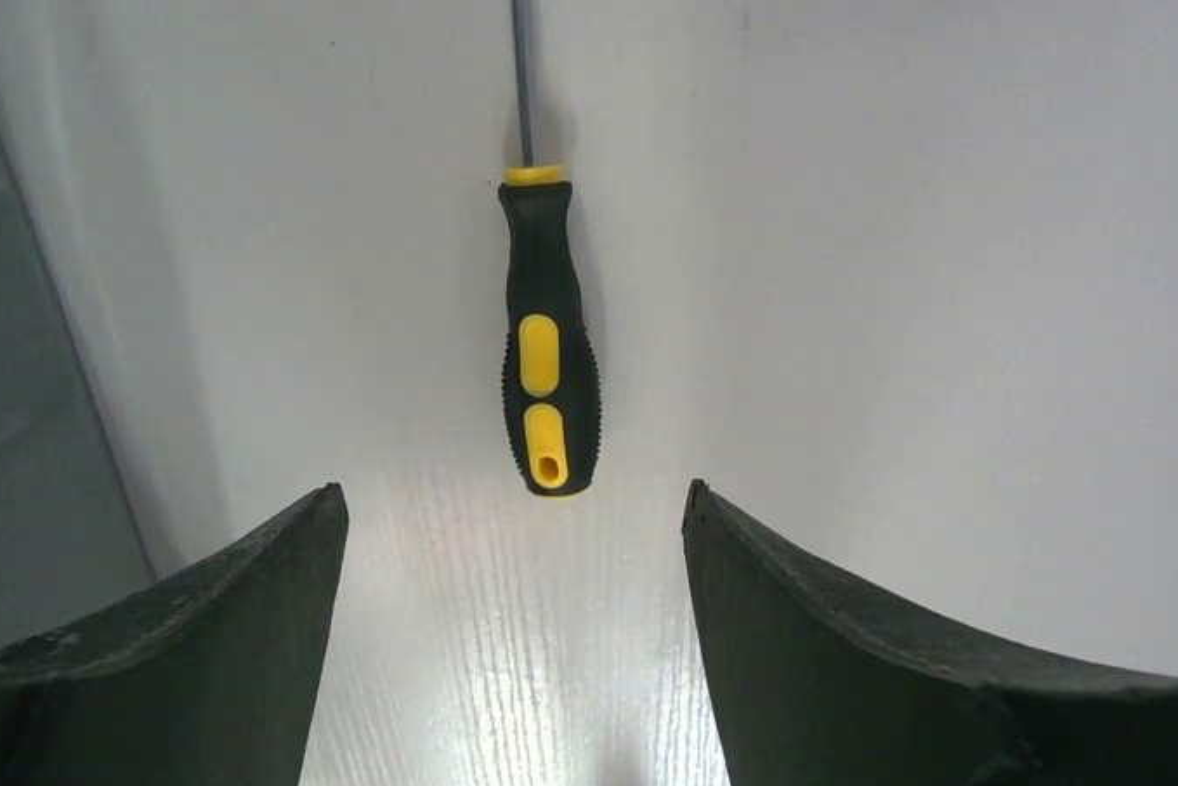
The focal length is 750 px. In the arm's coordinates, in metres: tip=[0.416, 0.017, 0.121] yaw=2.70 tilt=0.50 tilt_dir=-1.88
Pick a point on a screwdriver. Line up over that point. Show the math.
Screwdriver: at (543, 366)
Spot straight below the gripper: (534, 374)
Error right in the image ≈ 0.002 m
Error up in the image ≈ 0.002 m
Image right, in the arm's axes = (cos(yaw), sin(yaw)) = (cos(2.70), sin(2.70)) = (-0.904, 0.427)
Image up, in the arm's axes = (-sin(yaw), cos(yaw)) = (-0.427, -0.904)
Move = error right × image right + error up × image up = 0.002 × (-0.904, 0.427) + 0.002 × (-0.427, -0.904) = (-0.003, -0.001) m
New position = tip + move = (0.416, 0.017) + (-0.003, -0.001) = (0.413, 0.016) m
Length of the move = √((-0.003)² + (-0.001)²) = 0.003 m
Lined up before moving (within 0.02 m)? 0.003 < 0.02, so yes
